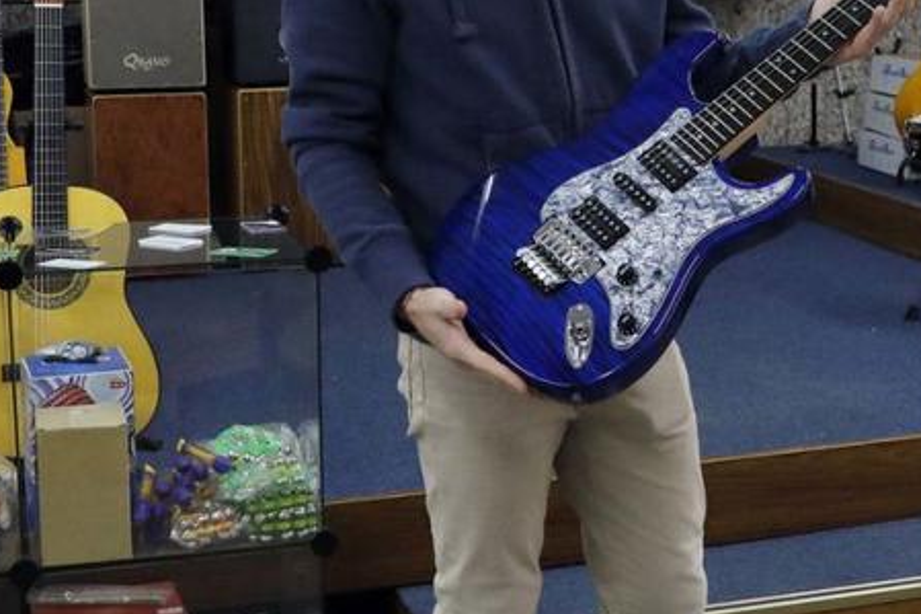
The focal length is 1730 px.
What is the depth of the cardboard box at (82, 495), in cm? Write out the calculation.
Opposite edges: (79, 405), (83, 565)
Real size ≈ 23.2 cm
Size in pixels = √((83 - 79)² + (565 - 405)²) = 160 px
Depth = focal length × real size / size in pixels = 1730 × 23.2 / 160 = 250.8 cm
